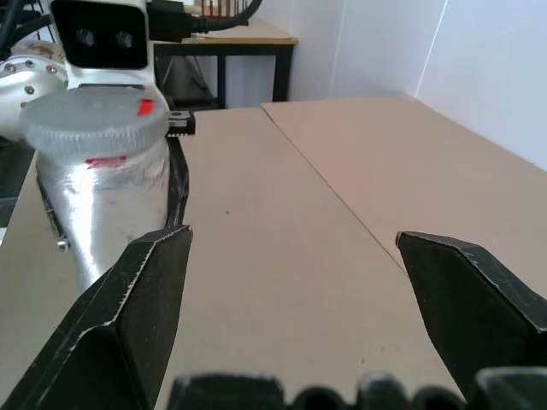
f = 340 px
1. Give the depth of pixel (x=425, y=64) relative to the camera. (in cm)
The depth is 82.7 cm.
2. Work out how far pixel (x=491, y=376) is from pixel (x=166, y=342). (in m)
About 0.064 m apart.
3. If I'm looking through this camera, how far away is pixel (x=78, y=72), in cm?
Pixel (x=78, y=72) sits about 16.5 cm away.
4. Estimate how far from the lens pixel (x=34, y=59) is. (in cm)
Approximately 21.5 cm.
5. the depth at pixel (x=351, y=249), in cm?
I'd estimate 38.1 cm.
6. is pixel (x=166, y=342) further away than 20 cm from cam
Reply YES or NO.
NO
